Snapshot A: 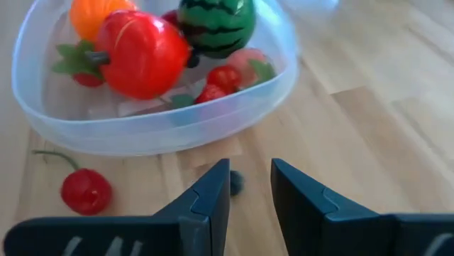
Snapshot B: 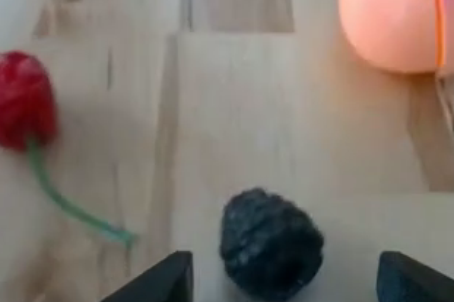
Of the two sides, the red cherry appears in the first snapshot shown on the left.
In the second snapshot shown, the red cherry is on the left.
